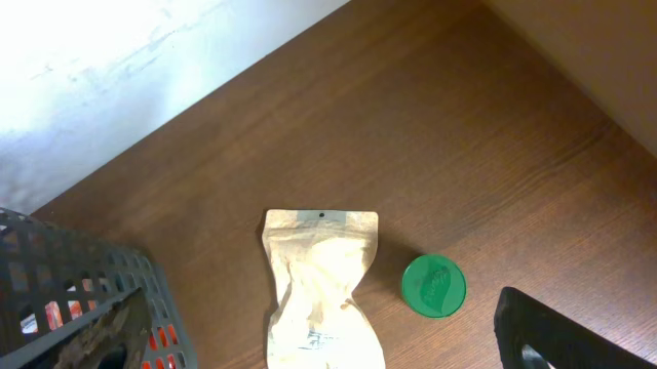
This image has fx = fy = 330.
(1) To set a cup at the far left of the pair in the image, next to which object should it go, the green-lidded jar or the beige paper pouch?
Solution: the beige paper pouch
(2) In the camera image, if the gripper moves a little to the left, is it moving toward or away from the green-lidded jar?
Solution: away from
